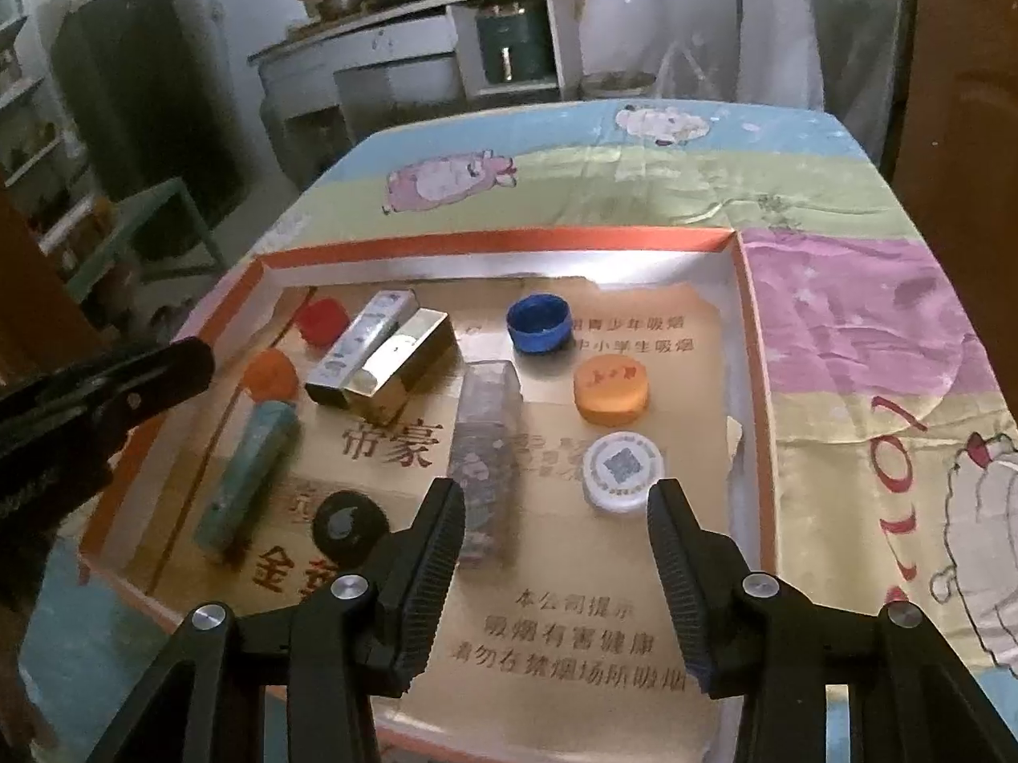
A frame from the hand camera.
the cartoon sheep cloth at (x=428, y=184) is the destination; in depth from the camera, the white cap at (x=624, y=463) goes farther
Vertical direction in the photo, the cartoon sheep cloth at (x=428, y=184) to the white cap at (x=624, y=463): down.
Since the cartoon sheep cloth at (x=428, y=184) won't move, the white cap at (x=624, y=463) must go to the left in the image to meet it.
